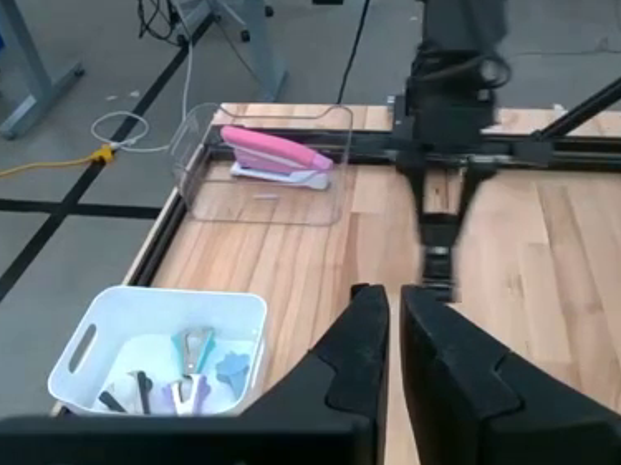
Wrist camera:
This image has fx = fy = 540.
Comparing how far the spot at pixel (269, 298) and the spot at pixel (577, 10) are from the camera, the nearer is the spot at pixel (269, 298).
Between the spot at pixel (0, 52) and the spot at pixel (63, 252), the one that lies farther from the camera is the spot at pixel (0, 52).
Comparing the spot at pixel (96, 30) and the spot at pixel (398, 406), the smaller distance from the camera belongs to the spot at pixel (398, 406).
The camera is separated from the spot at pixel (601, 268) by 2.2 ft.
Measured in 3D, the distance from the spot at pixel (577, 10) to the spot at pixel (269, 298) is 11.3 ft.
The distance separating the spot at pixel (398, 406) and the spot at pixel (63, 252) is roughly 5.9 ft.
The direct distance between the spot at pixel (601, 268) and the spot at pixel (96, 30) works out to 12.2 ft.
